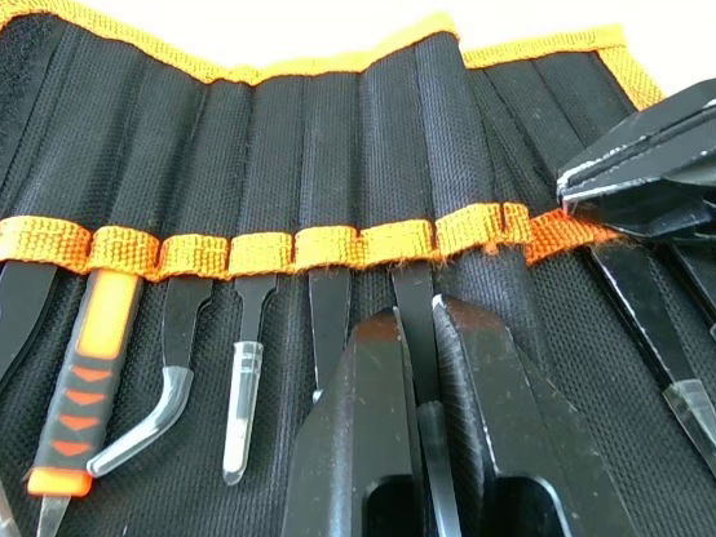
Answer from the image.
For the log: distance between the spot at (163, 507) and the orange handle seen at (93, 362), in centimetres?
~3.0cm
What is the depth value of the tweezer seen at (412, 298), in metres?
~0.101m
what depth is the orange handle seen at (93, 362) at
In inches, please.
~3.8in
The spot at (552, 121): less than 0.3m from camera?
Yes
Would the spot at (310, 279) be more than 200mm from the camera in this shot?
No
